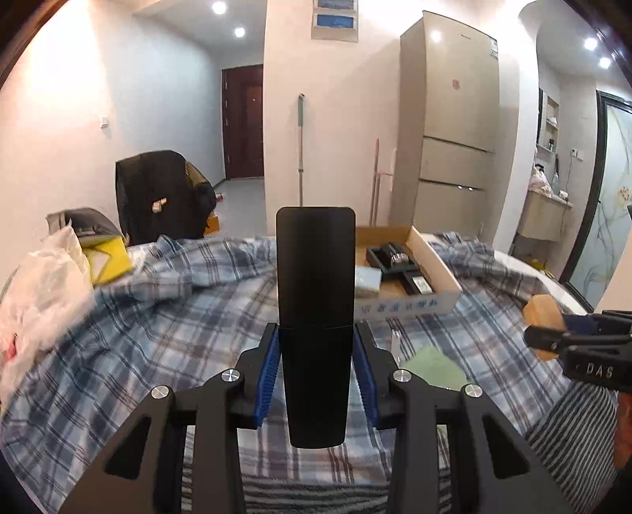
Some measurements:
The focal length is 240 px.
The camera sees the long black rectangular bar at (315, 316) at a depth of 102 mm.
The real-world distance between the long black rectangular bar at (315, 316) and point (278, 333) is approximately 19 mm.
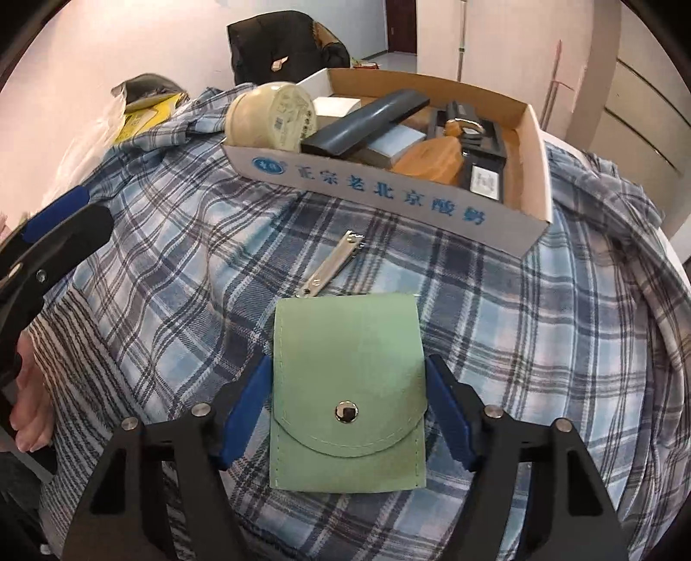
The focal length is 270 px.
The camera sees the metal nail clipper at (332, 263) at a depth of 152 mm.
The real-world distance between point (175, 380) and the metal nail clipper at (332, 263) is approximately 118 mm.
